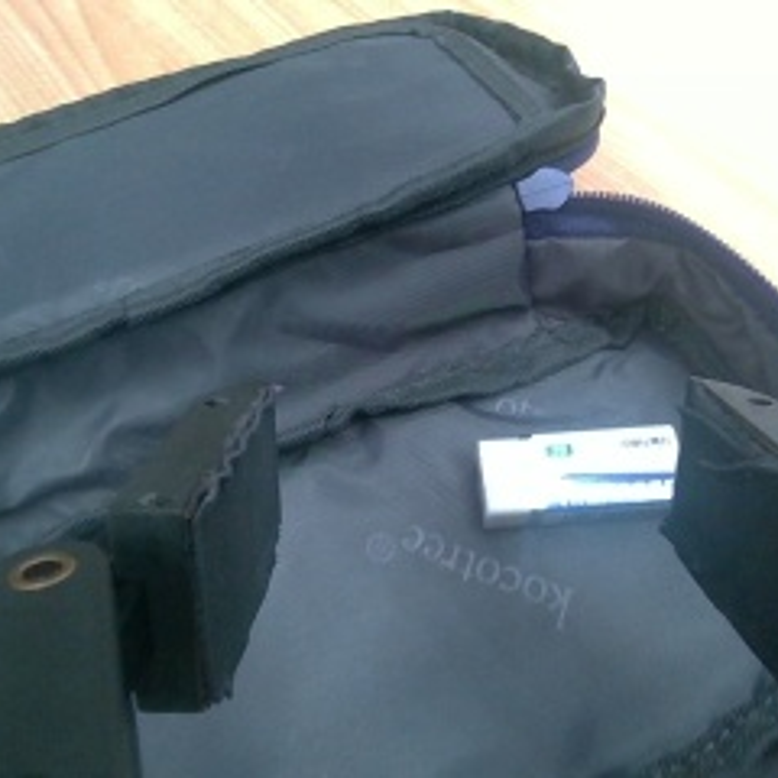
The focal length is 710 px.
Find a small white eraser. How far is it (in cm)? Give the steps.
Position in the image: (559, 478)
Edges: (576, 434), (583, 518)
Apparent size = √((583 − 576)² + (518 − 434)²) = 84 px
Actual size ≈ 1.8 cm
Depth = focal length × actual size / apparent size = 710 × 1.8 / 84 = 15.2 cm
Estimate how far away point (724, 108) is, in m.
0.228
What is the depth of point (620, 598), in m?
0.145
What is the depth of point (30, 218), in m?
0.171
